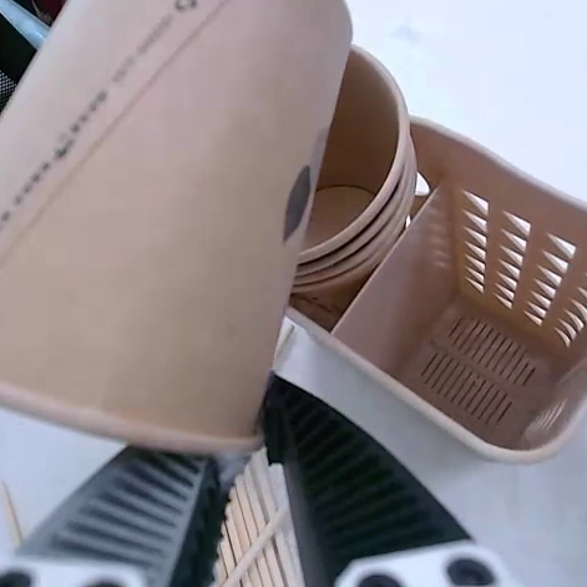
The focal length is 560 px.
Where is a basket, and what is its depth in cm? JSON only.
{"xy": [516, 294], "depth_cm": 25.1}
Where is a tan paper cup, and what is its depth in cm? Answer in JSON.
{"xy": [99, 284], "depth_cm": 12.1}
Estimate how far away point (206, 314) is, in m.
0.136
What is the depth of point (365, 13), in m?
0.355
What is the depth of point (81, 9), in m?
0.136
